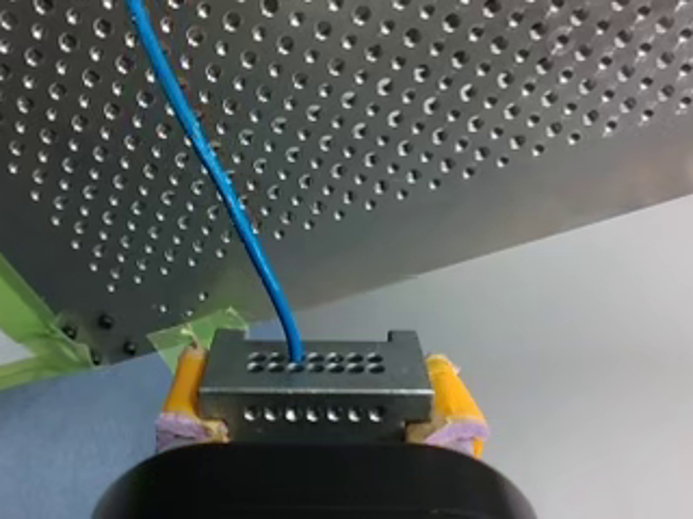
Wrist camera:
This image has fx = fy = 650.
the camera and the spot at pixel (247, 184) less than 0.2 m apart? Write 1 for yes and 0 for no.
0

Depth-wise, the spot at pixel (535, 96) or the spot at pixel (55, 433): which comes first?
The spot at pixel (535, 96), by the look of it.

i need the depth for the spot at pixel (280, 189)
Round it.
About 0.39 m.

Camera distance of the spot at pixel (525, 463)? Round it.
Maybe 0.73 m.

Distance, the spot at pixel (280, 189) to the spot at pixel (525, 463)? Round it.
They're about 0.50 m apart.

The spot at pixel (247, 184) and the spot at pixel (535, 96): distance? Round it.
Approximately 0.17 m.

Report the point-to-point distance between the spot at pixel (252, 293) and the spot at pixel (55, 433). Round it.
I'd say 0.30 m.

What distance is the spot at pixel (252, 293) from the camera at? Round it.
It's roughly 0.44 m from the lens.

